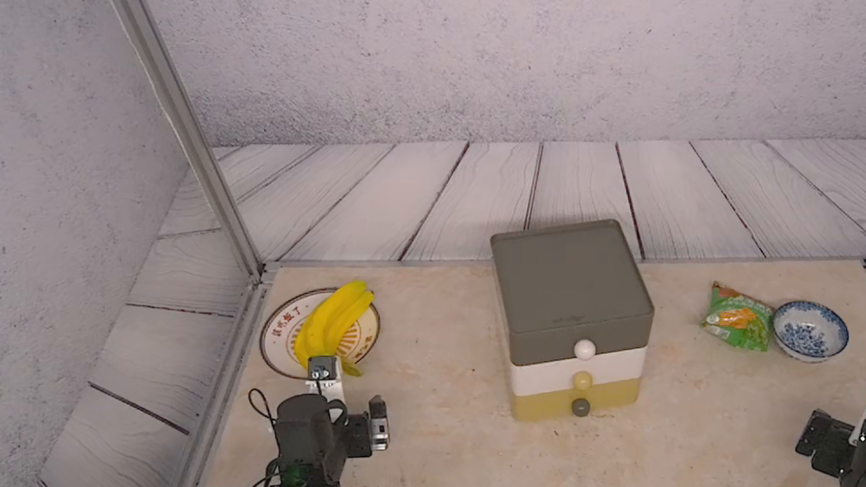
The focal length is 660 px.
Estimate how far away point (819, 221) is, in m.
1.208
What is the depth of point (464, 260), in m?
1.267
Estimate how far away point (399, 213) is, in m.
1.190
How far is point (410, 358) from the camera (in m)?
1.104
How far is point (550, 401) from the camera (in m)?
0.992
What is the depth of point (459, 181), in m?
1.139
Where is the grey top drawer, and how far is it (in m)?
(569, 291), 0.911 m
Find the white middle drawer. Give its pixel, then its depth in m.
(610, 367), 0.945 m
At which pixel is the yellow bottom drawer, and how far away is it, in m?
(583, 401), 0.998 m
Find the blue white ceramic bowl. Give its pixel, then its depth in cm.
(802, 329), 111.7 cm
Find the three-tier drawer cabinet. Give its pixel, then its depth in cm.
(575, 302), 89.6 cm
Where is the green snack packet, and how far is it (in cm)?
(738, 319), 108.3 cm
